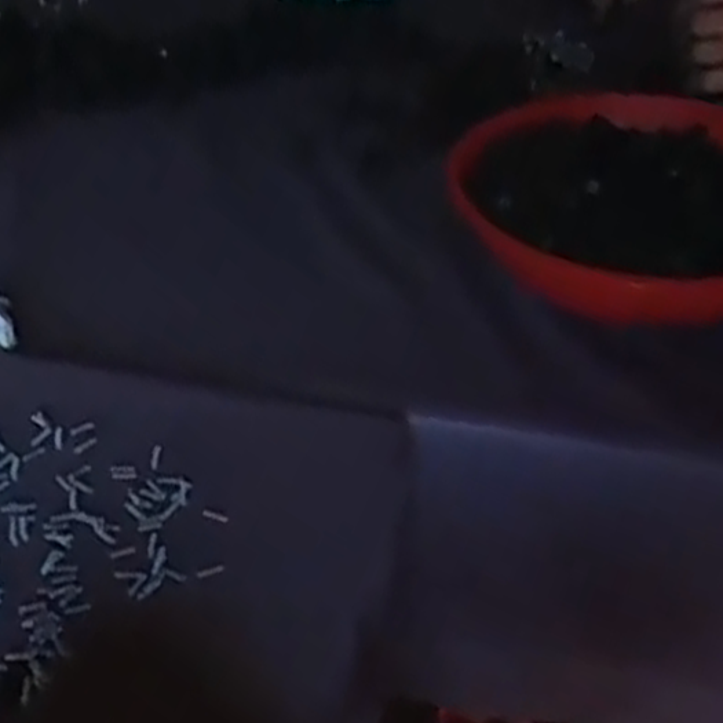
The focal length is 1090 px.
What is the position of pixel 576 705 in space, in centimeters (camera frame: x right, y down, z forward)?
(14.4, 23.1, 74.4)

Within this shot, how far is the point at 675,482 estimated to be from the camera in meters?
0.62

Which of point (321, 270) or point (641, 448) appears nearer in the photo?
point (641, 448)

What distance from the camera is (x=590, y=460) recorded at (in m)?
0.63

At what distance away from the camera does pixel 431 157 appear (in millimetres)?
890

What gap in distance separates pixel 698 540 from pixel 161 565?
31.6 centimetres

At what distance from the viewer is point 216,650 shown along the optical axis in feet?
1.65

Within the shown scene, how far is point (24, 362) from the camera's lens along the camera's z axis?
0.65 meters

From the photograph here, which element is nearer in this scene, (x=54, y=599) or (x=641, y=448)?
(x=54, y=599)

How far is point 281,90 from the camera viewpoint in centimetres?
101.9

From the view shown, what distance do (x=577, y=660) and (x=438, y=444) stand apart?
18.7cm

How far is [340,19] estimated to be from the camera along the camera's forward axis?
1.14m

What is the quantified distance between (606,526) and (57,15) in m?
0.82

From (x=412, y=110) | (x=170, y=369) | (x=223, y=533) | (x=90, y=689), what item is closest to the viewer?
(x=90, y=689)

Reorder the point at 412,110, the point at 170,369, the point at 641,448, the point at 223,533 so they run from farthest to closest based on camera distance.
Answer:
the point at 412,110 → the point at 170,369 → the point at 641,448 → the point at 223,533

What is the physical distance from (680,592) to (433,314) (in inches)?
9.47

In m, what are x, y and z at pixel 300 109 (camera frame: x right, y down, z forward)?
(-0.056, -0.234, 1.012)

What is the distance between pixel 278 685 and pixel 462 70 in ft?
2.32

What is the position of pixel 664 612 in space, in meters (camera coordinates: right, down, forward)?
(0.187, 0.155, 0.689)

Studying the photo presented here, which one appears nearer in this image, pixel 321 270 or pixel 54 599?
pixel 54 599

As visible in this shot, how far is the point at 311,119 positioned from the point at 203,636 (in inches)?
23.87

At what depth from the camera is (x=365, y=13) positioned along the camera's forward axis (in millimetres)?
1152

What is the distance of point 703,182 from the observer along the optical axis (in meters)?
0.68
